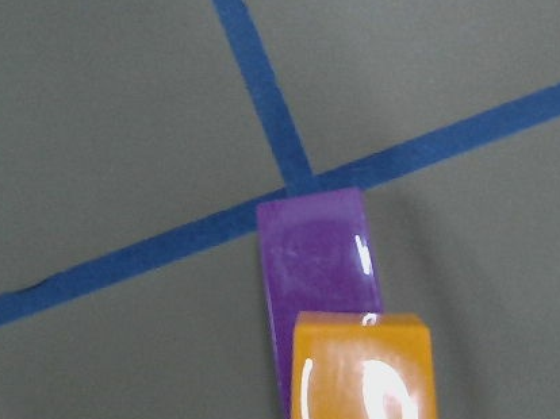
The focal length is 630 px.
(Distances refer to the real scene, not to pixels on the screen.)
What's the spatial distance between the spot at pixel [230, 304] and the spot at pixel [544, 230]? Straight-line distance, the spot at pixel [230, 304] to the spot at pixel [544, 230]: 10.3 cm.
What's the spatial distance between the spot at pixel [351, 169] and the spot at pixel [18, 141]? Straight-line distance, the spot at pixel [351, 169] to the spot at pixel [18, 141]: 11.1 cm.
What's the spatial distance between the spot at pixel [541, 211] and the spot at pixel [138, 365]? Straight-line distance, the spot at pixel [541, 211] to the spot at pixel [138, 365]: 13.9 cm.
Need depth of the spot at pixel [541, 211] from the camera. From where the picture was taken, the spot at pixel [541, 211] is about 19.4 cm away.
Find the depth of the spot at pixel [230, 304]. The range from the camera to the spot at pixel [230, 304] is 20.5 cm.
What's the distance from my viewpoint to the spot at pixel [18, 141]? The spot at pixel [18, 141] lies at roughly 21.2 cm from the camera.
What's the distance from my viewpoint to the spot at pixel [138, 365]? The camera is separated from the spot at pixel [138, 365] by 20.9 cm.
